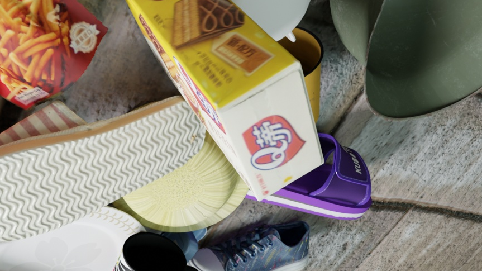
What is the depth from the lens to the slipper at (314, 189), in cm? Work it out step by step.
Edges: (328, 134), (269, 203)
True span across the view ≈ 12.3 cm
Apparent span = √((328 - 269)² + (203 - 134)²) = 91 px
Focal length ≈ 510 px
Depth = focal length · true span / apparent span = 510 · 12.3 / 91 = 68.9 cm
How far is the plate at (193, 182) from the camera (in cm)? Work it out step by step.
Edges: (145, 227), (230, 163)
True span across the view ≈ 12.4 cm
Apparent span = √((230 - 145)² + (227 - 163)²) = 106 px
Depth = focal length · true span / apparent span = 510 · 12.4 / 106 = 59.7 cm
